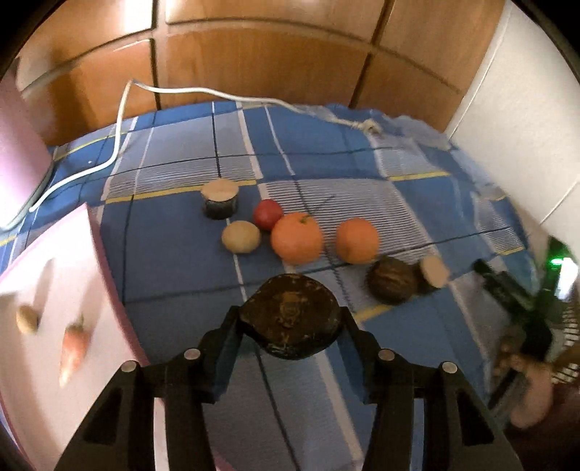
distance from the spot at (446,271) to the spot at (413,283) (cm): 4.9
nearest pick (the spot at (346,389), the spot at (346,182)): spot at (346,389)
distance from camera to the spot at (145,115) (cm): 25.9
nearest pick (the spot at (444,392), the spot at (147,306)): spot at (444,392)
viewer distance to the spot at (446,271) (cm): 17.6
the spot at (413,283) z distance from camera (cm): 16.5
